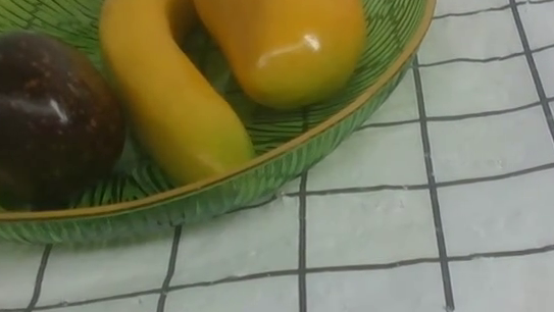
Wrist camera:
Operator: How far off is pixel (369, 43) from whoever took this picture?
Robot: It's about 395 mm away.
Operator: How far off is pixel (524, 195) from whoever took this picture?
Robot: It's about 319 mm away.
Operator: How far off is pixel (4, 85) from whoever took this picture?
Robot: It's about 327 mm away.
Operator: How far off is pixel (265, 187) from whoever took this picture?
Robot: It's about 317 mm away.
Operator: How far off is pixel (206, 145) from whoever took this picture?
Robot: It's about 335 mm away.
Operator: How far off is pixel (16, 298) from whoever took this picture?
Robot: It's about 329 mm away.
